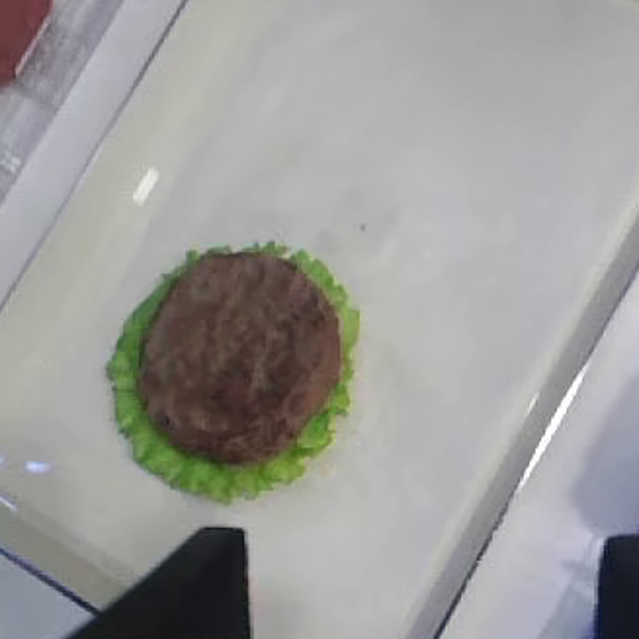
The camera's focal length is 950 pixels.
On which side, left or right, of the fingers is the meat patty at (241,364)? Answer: left
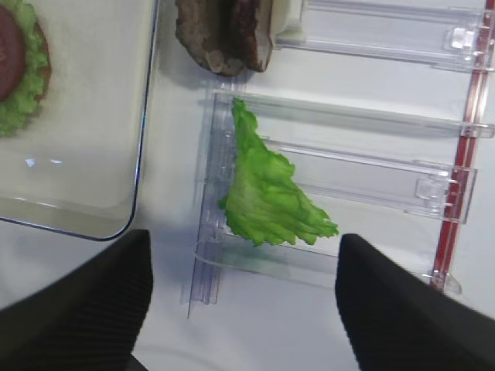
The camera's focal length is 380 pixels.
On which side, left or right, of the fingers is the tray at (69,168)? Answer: left
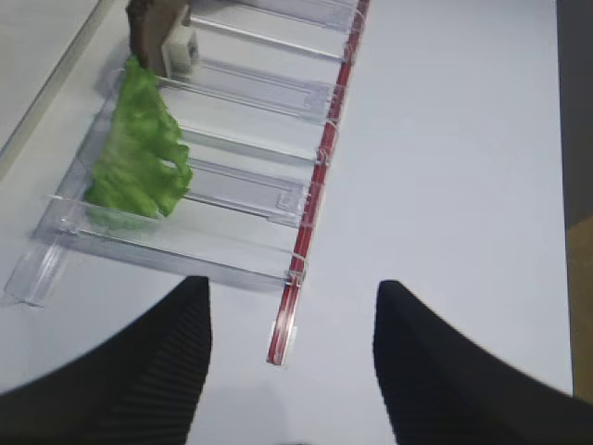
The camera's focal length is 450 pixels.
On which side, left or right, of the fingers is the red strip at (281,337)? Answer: left
